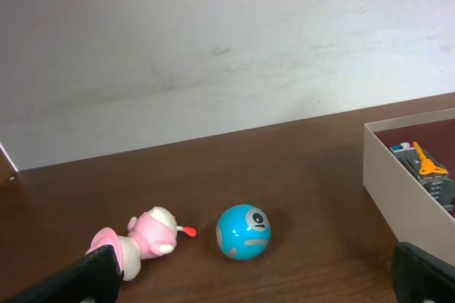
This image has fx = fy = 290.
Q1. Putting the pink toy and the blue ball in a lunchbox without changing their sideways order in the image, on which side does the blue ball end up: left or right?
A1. Right

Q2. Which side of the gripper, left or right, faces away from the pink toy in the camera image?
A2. Right

